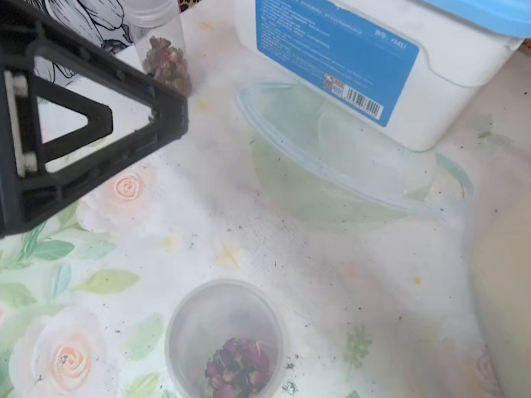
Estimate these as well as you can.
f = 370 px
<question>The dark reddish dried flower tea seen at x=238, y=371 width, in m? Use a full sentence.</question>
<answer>The dark reddish dried flower tea seen at x=238, y=371 measures 0.054m across.</answer>
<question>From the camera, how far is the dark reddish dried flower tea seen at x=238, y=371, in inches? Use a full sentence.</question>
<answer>The distance from the camera to the dark reddish dried flower tea seen at x=238, y=371 is 12.5in.</answer>
